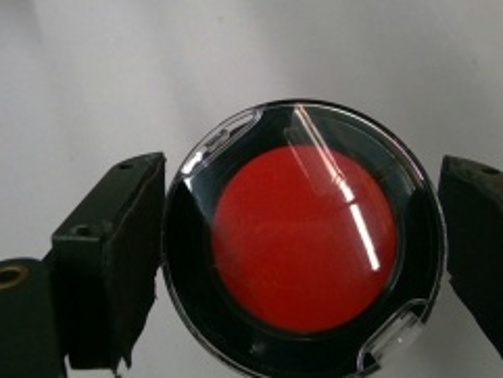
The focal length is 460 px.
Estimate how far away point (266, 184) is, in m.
0.09
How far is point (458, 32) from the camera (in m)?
0.19
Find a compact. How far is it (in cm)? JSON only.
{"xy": [303, 251], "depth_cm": 8.3}
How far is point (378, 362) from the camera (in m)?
0.08
